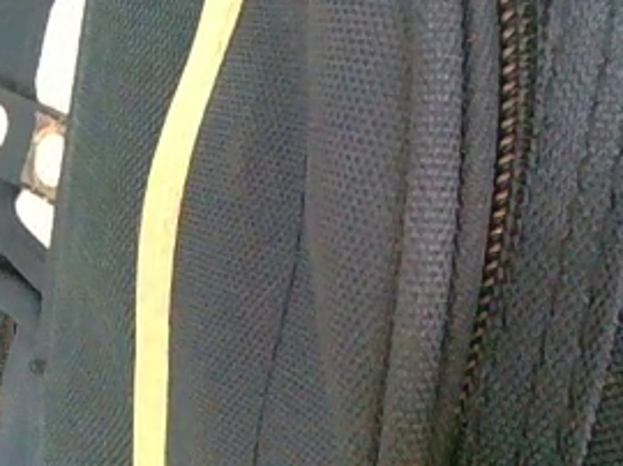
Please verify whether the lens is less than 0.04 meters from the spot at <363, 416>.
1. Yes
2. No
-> 2.
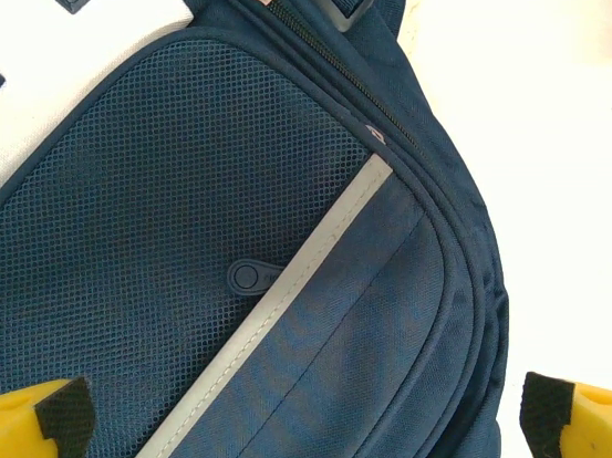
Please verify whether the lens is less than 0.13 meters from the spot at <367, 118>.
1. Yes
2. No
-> 2.
